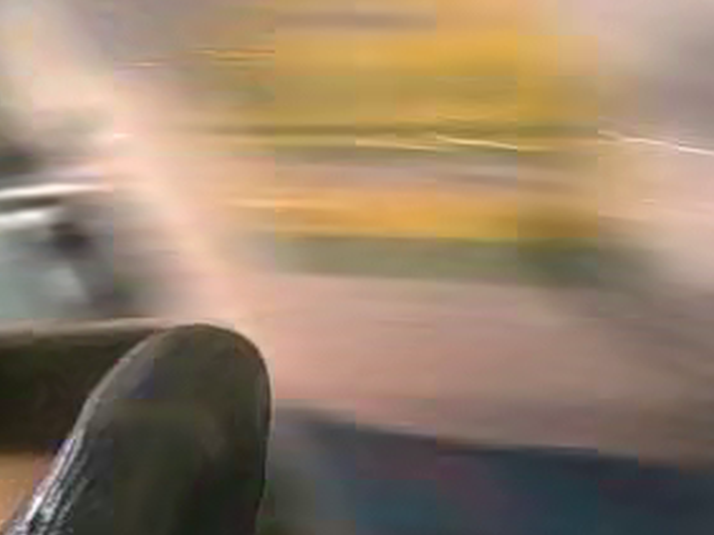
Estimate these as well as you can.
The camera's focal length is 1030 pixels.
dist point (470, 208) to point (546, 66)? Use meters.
Close to 0.038 meters.
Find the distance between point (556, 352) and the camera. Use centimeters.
About 23.4 centimeters.
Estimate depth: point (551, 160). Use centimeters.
Approximately 19.4 centimeters.
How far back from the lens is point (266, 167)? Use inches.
Maybe 8.6 inches.
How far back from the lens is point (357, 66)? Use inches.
About 7.6 inches.
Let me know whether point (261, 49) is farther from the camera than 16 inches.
no
